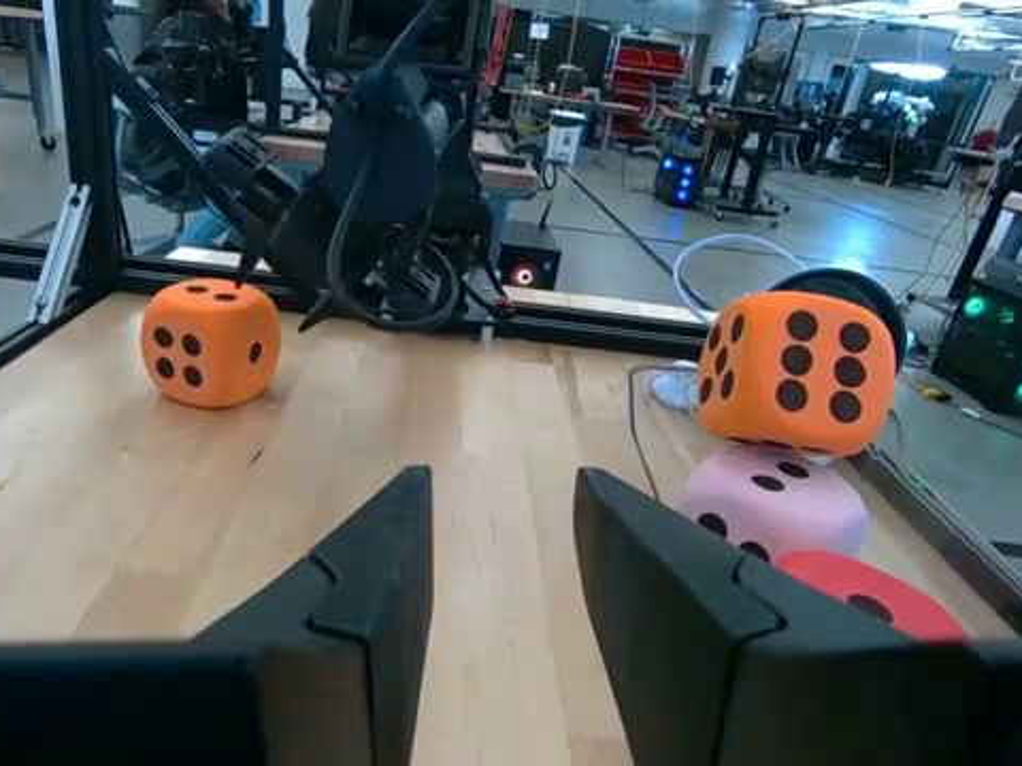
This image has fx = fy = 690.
If the orange die at (211,322) got shoved toward the pink die at (761,496), would it move to the right from the camera's view?
Answer: Yes.
If the orange die at (211,322) were picked up and set down right beside the red die at (850,581), would it have moved mostly away from the camera or toward the camera?
Answer: Toward the camera.
Where would you grab the pink die at (761,496), its right or left side, to pull it out toward the nearest side edge of the image?
Answer: Right.
If I tell you to grab whichever is farther left in the image, which do you take, the red die at (850,581) or the orange die at (211,322)?
Answer: The orange die.
Once the picture is rotated 180 degrees, which would have the larger top-origin y pixel value, the orange die at (211,322) or the red die at (850,581)?
Answer: The orange die.
